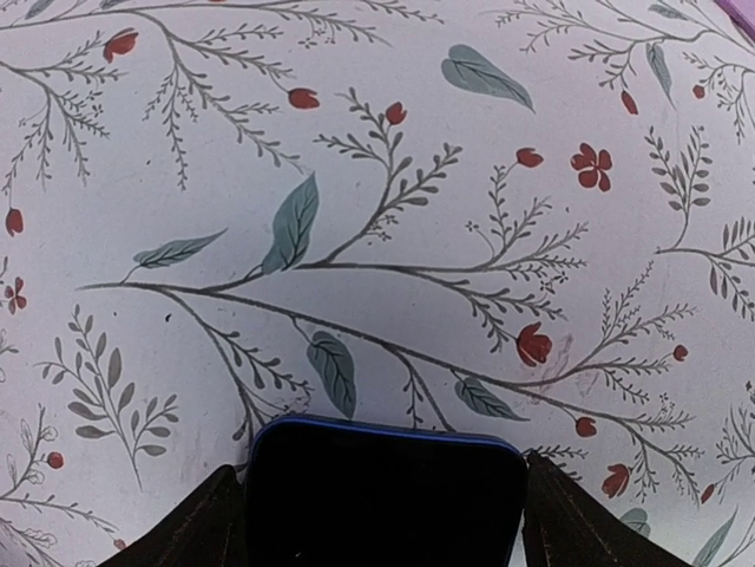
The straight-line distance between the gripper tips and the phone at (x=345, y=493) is one centimetre.
